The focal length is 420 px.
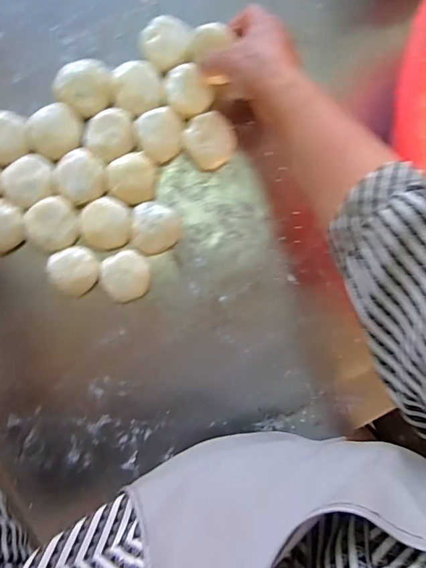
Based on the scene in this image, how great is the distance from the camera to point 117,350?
1.585 ft

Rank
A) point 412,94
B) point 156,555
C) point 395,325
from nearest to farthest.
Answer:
point 156,555 < point 395,325 < point 412,94

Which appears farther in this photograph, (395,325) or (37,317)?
(37,317)

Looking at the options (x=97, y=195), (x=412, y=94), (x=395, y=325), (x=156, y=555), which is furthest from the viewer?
(x=97, y=195)

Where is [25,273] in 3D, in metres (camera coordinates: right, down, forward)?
(-0.212, -0.012, 0.478)

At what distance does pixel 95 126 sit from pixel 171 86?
95mm

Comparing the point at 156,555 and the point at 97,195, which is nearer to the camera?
the point at 156,555

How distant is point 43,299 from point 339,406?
37.0 cm

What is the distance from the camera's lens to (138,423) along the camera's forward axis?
0.484 meters

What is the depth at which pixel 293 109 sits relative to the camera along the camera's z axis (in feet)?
1.145

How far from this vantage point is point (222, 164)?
0.481 m

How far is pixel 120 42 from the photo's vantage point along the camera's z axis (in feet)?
1.552

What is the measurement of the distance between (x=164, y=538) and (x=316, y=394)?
0.907ft

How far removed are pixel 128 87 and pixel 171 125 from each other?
6.2 centimetres

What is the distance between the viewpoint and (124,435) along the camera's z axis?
0.484 m

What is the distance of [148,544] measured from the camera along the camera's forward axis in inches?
10.69

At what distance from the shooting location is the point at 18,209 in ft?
1.481

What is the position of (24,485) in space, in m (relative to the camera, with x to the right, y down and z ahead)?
(-0.210, 0.225, 0.472)

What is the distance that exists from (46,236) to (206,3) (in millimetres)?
319

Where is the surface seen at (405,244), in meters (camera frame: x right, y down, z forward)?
(0.133, -0.027, 0.291)

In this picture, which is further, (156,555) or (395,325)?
(395,325)

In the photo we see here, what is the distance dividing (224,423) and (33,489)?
22.5 centimetres

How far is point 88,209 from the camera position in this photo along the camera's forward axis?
0.456 meters
